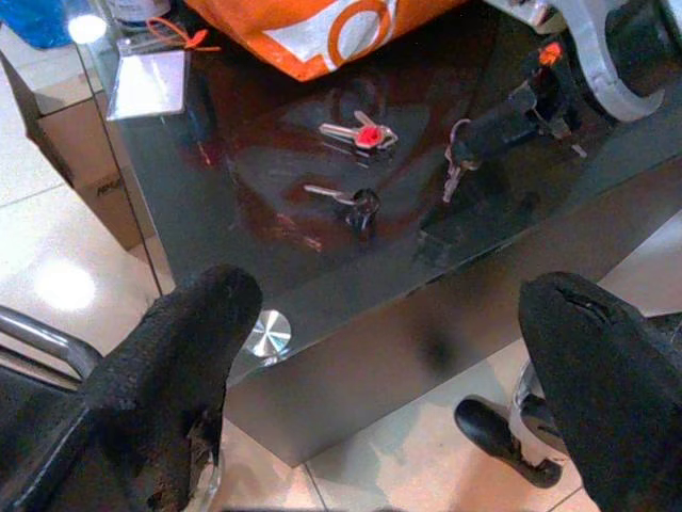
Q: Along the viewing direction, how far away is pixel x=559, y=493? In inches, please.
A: Roughly 27.6 inches
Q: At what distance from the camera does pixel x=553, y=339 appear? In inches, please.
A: Roughly 3.5 inches
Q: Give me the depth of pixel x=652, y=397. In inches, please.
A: Roughly 2.5 inches
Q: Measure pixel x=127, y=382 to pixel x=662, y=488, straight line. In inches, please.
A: Roughly 3.0 inches
